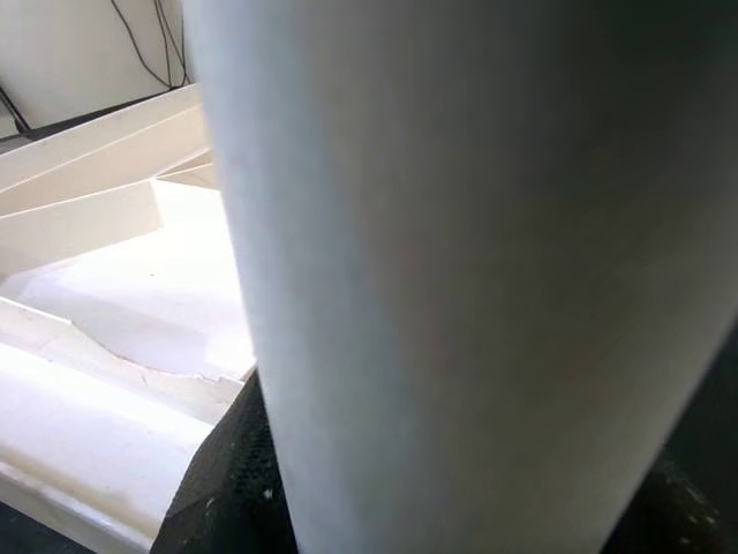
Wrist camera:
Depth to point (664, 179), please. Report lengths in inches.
1.6 inches.
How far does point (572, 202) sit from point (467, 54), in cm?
1.5 centimetres.
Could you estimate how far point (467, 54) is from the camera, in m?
0.036 metres.
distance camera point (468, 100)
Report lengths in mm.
38 millimetres.
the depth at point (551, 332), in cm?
4.6 centimetres.
